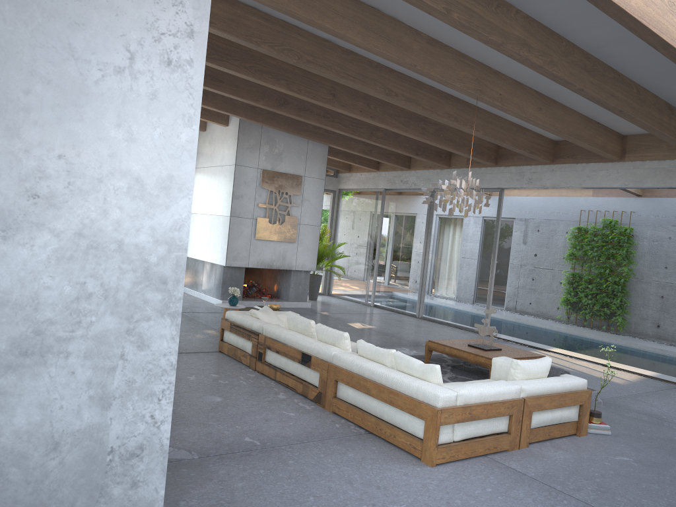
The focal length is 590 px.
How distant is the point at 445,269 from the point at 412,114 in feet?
11.9

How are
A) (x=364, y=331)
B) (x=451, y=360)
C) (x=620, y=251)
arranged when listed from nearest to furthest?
1. (x=451, y=360)
2. (x=364, y=331)
3. (x=620, y=251)

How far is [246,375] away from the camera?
20.4 feet

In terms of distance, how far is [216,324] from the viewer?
9.08m

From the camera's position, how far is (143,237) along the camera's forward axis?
1.98 m

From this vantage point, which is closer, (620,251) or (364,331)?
(364,331)

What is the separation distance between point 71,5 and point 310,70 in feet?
18.0

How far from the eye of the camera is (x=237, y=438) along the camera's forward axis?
435 centimetres

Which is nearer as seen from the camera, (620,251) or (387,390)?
(387,390)

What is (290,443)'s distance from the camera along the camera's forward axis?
14.3 ft

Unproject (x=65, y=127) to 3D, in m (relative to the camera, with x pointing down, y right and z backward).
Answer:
(-0.39, -0.85, -1.81)

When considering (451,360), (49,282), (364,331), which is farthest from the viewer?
(364,331)

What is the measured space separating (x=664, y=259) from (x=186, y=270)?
10.2 meters

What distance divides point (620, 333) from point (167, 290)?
515 inches

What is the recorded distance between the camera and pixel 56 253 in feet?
6.00

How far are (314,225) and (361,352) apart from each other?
704 cm

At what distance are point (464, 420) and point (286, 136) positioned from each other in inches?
325

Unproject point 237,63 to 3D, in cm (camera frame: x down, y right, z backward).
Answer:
(-249, -131, -766)

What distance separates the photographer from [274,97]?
30.5 ft

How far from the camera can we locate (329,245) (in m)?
13.9

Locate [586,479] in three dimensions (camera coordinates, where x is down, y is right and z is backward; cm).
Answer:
(164, 181, -425)

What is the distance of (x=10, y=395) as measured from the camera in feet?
5.88

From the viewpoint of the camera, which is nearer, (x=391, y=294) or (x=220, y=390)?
(x=220, y=390)
